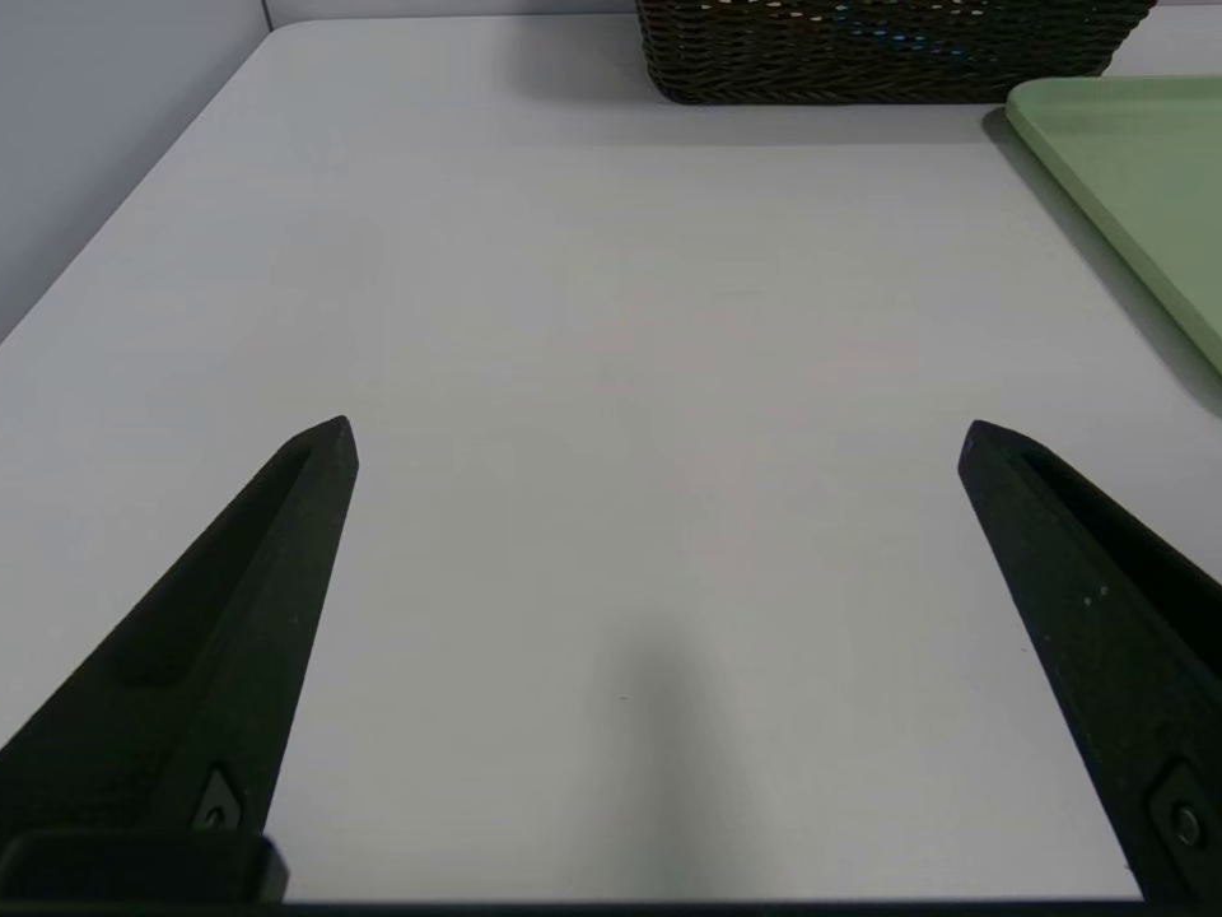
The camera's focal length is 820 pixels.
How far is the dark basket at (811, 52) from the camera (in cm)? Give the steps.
True size ≈ 23.7 cm
Edge pixels: (646, 51), (1114, 51)
Apparent size = 1114 - 646 = 468 px
Distance = focal length * true size / apparent size = 820 * 23.7 / 468 = 41.5 cm
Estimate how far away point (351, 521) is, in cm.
23.6
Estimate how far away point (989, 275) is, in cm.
31.7
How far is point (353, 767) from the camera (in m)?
0.18
